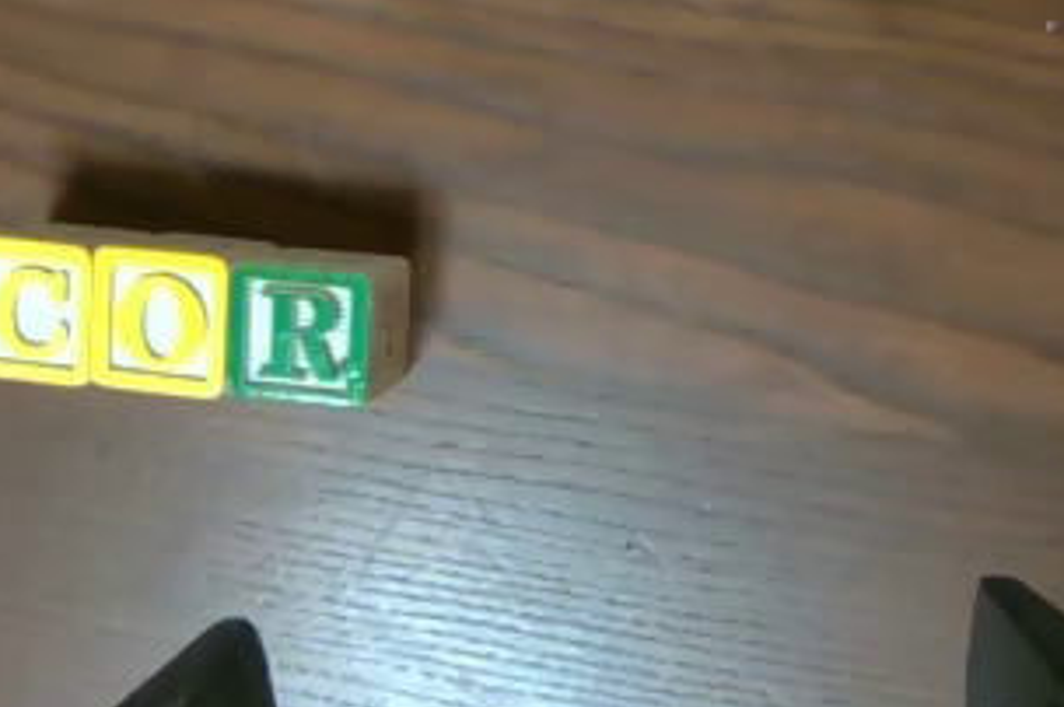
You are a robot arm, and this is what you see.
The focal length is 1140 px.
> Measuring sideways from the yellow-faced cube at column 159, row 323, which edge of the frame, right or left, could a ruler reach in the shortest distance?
left
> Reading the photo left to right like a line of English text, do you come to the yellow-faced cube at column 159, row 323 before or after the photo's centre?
before
